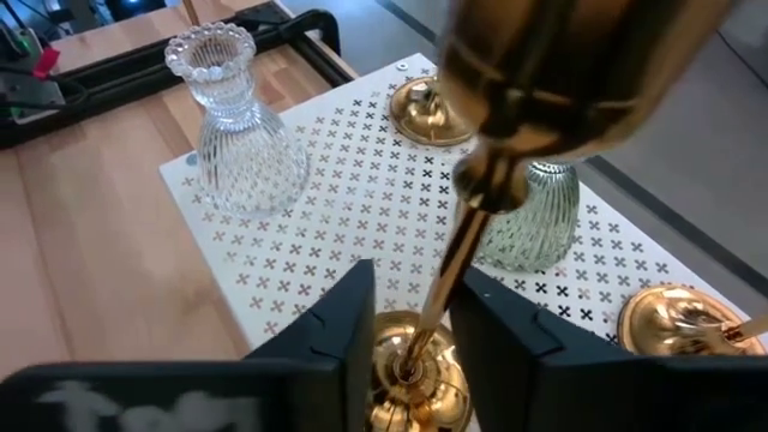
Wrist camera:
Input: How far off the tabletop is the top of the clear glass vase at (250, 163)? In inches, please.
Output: 8.8 inches.
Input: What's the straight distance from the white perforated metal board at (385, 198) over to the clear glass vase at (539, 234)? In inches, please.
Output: 3.5 inches.
